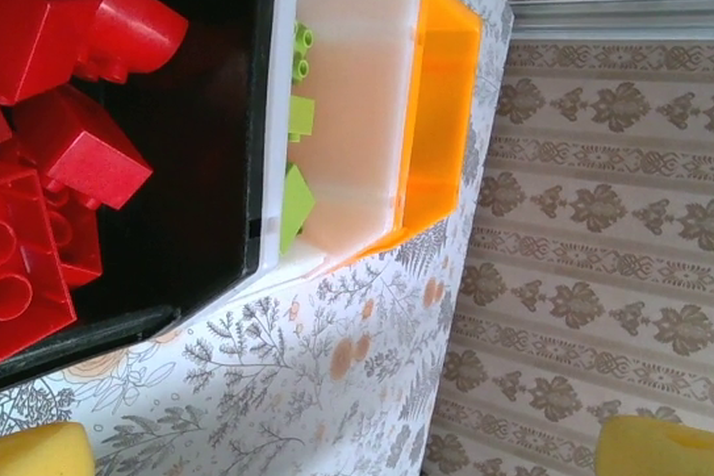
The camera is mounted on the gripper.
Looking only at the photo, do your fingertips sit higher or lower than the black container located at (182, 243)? Lower.
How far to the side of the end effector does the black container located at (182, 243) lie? Left: 6 centimetres.
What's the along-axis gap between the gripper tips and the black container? 10 centimetres.
